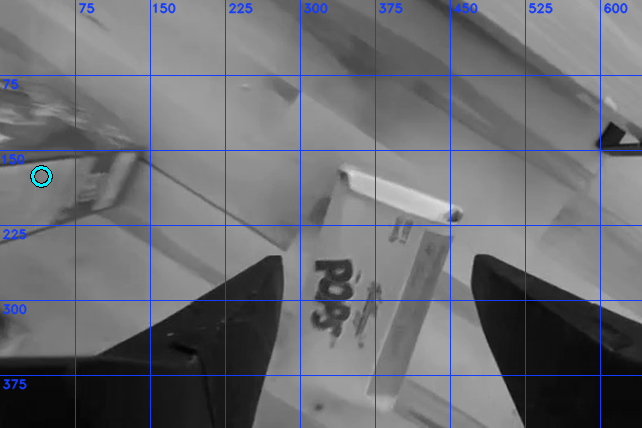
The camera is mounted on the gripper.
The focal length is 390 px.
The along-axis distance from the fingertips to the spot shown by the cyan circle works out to 2 inches.
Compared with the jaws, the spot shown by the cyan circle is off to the left.
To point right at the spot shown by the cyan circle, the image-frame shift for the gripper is up.
